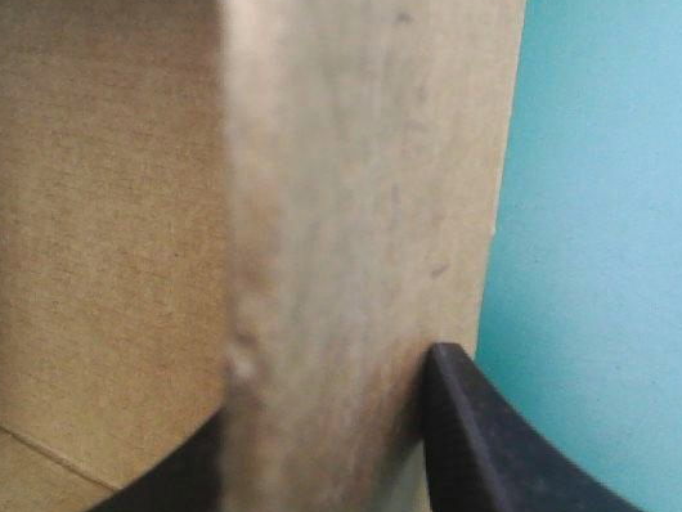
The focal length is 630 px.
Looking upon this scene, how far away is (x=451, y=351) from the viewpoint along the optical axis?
114mm

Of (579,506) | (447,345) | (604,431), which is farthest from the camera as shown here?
(604,431)

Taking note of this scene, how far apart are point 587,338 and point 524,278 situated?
0.136 feet

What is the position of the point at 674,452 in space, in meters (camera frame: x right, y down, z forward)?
(0.145, 0.085, 0.280)

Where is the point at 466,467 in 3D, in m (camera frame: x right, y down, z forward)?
(0.017, 0.028, 0.086)

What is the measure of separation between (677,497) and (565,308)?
0.09 m

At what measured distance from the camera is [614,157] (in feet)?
1.06

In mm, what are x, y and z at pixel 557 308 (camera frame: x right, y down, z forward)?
(107, 26, 313)

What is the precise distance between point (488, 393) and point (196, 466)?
0.147 feet

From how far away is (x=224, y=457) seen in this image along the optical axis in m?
0.08

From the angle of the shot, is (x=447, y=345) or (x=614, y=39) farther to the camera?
(x=614, y=39)

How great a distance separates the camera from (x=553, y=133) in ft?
1.11

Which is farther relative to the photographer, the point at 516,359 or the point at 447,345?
the point at 516,359

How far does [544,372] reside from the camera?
30.7 centimetres

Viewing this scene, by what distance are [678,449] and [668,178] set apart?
0.13 m

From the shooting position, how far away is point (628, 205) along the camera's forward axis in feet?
1.03

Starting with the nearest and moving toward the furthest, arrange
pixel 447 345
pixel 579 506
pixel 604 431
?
pixel 579 506, pixel 447 345, pixel 604 431

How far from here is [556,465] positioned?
0.263 feet

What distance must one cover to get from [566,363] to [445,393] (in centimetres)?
22.6

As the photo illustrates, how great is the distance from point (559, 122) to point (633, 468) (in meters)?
0.17

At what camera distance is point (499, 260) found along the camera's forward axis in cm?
33.0

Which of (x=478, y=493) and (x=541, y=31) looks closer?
(x=478, y=493)

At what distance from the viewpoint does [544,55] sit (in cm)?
35.4
